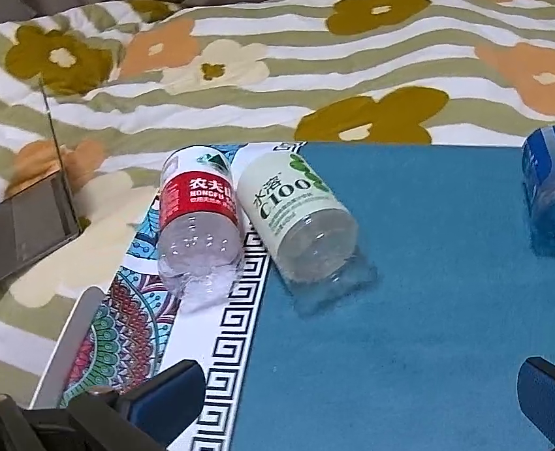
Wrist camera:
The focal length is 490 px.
<question>At what distance from the camera does the point at (489, 395) appear?</question>
<answer>255 mm</answer>
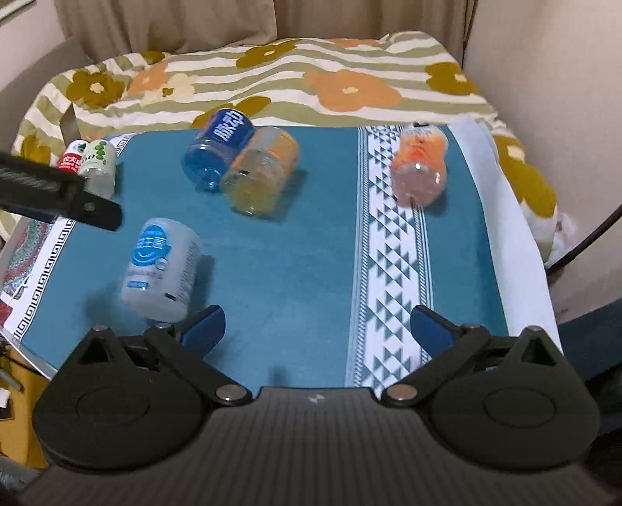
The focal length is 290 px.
<question>At what distance from the camera does the point at (389, 240) appear?</question>
<answer>269 mm</answer>
